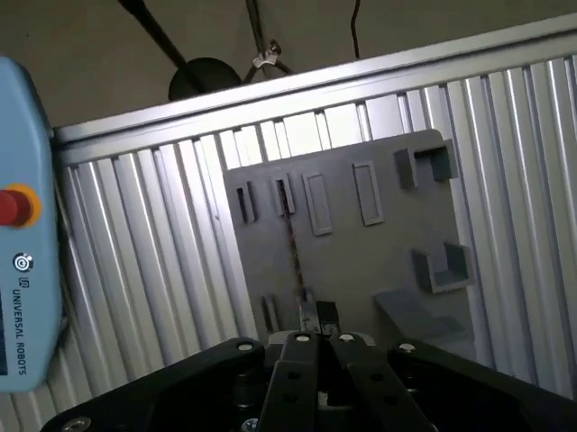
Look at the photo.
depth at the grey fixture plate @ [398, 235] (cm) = 34
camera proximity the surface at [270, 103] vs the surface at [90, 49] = surface at [270, 103]
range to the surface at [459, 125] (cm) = 33
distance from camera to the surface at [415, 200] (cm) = 33
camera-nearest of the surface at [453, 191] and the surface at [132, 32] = surface at [453, 191]
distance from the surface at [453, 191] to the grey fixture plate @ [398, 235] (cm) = 7
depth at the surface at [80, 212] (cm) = 34
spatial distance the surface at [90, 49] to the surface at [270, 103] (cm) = 105
